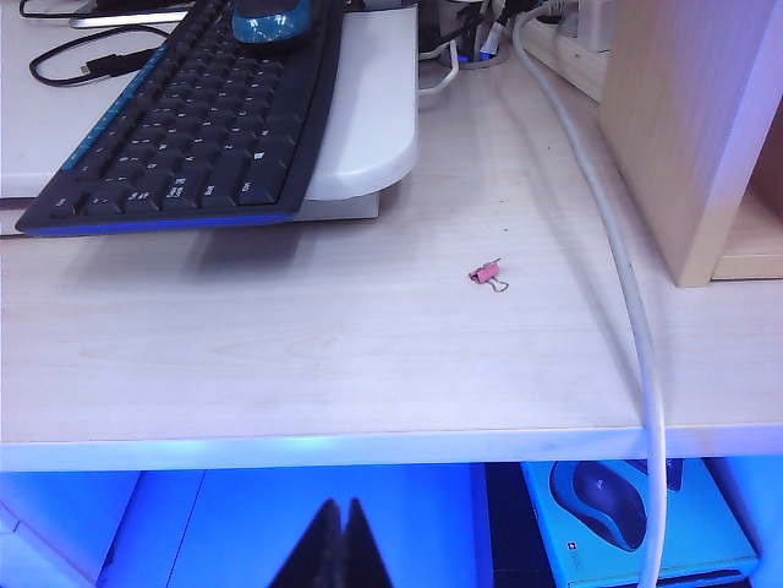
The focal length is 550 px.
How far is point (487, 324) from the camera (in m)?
0.298
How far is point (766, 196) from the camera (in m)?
0.334
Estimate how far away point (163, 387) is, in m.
0.282
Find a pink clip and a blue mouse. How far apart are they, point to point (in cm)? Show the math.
Pink clip: at (485, 275), depth ~ 32.5 cm
Blue mouse: at (593, 493), depth ~ 49.1 cm
Gap across the image ~ 22.2 cm
Depth gap = 49.1 - 32.5 = 16.6 cm
Total distance = sqrt(gap across the image**2 + depth gap**2) = sqrt(22.2**2 + 16.6**2) = 27.7 cm
